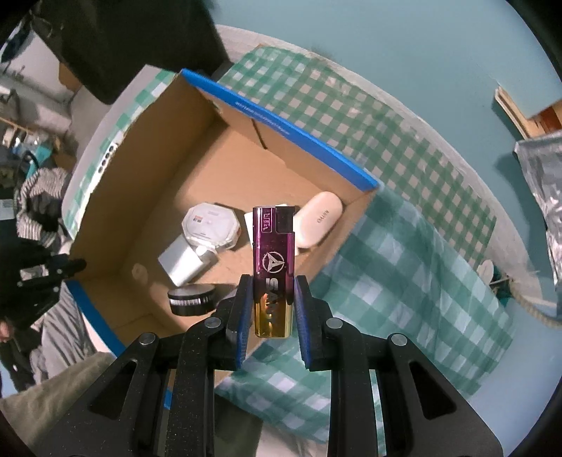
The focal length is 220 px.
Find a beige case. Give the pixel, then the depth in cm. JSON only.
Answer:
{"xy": [319, 218], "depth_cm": 21.7}

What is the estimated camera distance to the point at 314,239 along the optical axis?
8.30 inches

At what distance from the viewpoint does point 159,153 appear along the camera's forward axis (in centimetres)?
23.3

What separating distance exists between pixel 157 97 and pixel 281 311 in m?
0.228

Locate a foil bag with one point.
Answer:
(541, 175)

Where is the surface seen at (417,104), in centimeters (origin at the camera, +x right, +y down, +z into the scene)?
(43.6, -36.8, 46.2)

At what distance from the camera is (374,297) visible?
0.799ft

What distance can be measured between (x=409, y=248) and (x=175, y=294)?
292mm

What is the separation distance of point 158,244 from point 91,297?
13.1 centimetres

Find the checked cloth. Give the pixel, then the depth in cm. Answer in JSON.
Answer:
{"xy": [404, 246], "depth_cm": 24.1}

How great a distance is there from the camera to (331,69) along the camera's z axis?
577 millimetres

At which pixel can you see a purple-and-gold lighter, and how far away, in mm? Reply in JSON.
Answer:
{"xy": [272, 256], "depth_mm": 113}

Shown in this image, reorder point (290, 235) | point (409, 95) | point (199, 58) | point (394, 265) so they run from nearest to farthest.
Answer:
point (290, 235)
point (394, 265)
point (409, 95)
point (199, 58)

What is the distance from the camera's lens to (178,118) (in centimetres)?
22.0

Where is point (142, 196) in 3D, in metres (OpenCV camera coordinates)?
(-0.174, -0.041, 0.254)

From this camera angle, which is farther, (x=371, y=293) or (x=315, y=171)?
(x=371, y=293)

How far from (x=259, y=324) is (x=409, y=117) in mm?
727

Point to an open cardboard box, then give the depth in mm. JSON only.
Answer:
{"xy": [224, 165], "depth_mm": 272}

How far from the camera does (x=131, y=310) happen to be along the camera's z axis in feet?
0.817

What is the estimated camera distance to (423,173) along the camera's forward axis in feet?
1.791

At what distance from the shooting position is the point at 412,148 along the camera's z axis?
54.3cm

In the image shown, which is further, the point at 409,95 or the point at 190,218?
the point at 409,95
